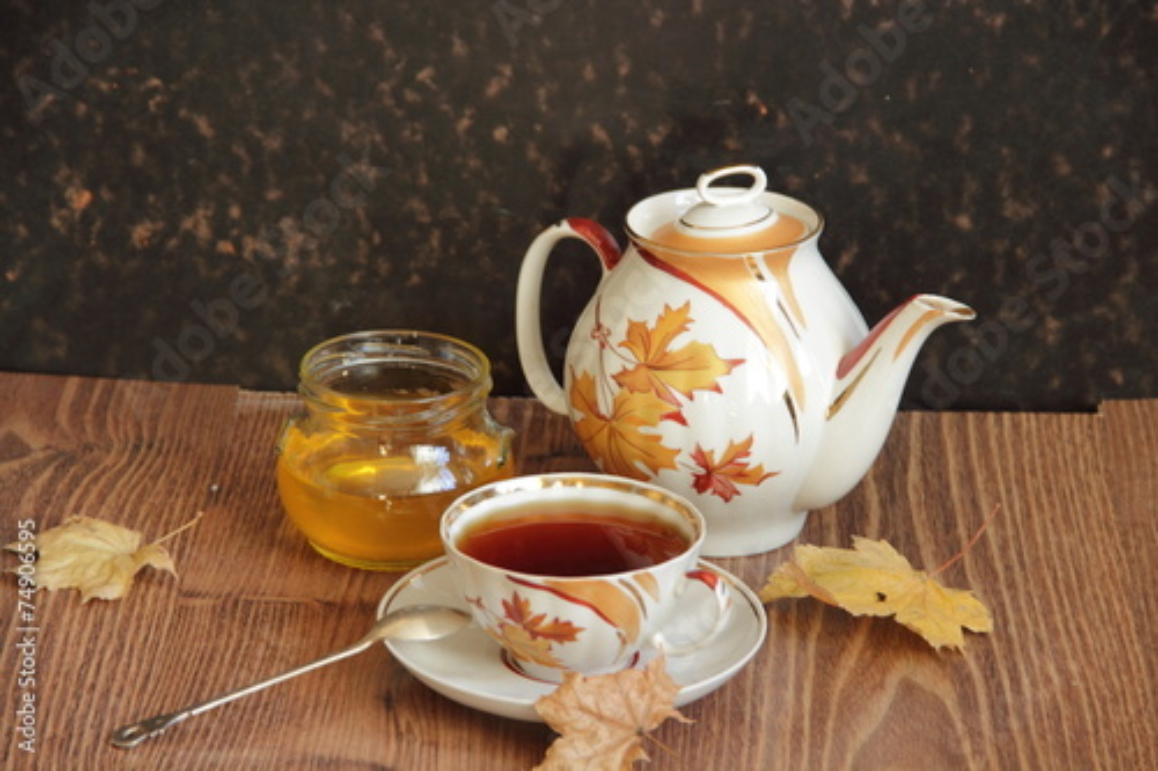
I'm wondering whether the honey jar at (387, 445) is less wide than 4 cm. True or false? false
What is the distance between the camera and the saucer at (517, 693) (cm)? The saucer at (517, 693) is at a depth of 89.7 cm.
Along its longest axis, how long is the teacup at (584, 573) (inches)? The real-world length of the teacup at (584, 573) comes to approximately 4.6 in.
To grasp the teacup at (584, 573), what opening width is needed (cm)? From the image, the width of the teacup at (584, 573) is estimated at 8.2 cm.
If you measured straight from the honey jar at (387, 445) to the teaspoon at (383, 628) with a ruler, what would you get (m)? Between the honey jar at (387, 445) and the teaspoon at (383, 628), the distance is 0.123 m.
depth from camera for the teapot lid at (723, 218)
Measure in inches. Seen from the camera, the teapot lid at (723, 218) lies at a depth of 39.4 in.
